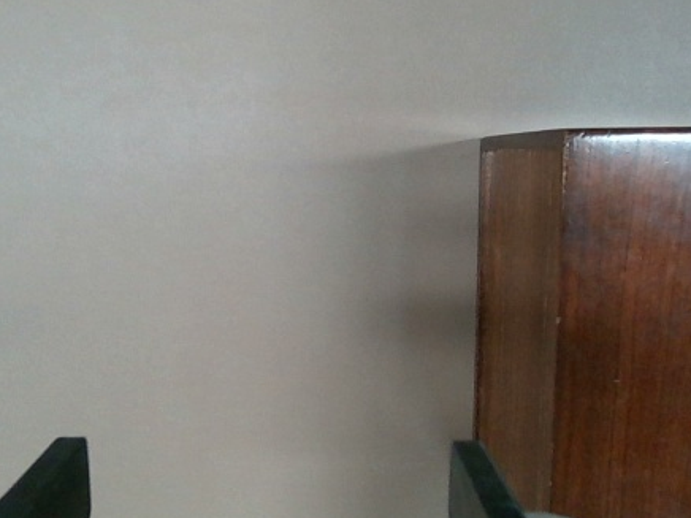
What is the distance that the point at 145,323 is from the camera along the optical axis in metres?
0.59

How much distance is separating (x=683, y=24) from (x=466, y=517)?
0.56 meters

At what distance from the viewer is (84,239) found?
580 mm

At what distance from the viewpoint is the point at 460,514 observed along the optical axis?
14.7 centimetres

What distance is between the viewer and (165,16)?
1.793ft

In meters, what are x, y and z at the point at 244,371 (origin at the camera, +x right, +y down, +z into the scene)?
(-0.100, 0.111, 0.603)

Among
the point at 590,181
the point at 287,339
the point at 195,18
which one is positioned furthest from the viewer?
the point at 287,339

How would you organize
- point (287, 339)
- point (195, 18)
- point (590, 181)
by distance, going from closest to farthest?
1. point (590, 181)
2. point (195, 18)
3. point (287, 339)

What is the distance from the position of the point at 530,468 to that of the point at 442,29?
37.3 centimetres

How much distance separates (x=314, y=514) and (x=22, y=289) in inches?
14.54

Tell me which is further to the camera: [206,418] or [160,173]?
[206,418]

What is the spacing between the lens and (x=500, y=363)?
516 mm

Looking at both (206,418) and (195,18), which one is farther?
(206,418)

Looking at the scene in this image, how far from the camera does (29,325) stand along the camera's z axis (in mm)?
593

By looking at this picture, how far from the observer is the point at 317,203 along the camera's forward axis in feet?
1.89

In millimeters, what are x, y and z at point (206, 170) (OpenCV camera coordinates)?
(-131, -84, 571)

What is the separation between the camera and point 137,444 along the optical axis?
615 mm

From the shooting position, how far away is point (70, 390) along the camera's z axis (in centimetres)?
60.5

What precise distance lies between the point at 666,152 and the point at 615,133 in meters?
0.03

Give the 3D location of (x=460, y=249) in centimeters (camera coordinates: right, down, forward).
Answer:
(10.7, -0.9, 58.6)

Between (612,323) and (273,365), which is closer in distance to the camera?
(612,323)

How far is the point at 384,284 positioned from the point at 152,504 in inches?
12.98

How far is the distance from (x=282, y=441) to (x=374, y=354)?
128 mm
